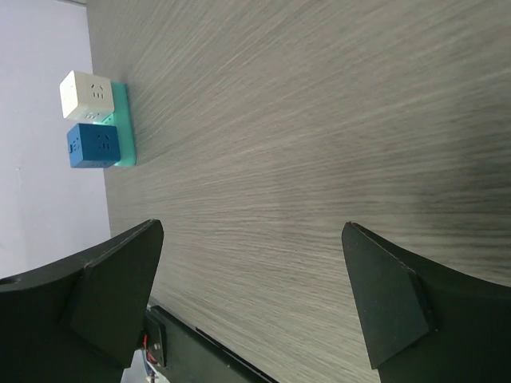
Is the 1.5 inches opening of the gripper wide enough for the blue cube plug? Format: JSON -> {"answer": false}
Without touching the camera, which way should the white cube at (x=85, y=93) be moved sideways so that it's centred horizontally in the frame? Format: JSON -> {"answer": "right"}
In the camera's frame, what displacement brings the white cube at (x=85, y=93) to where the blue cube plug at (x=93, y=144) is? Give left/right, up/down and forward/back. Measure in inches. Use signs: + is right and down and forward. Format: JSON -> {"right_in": 0.6, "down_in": 3.1, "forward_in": -0.2}
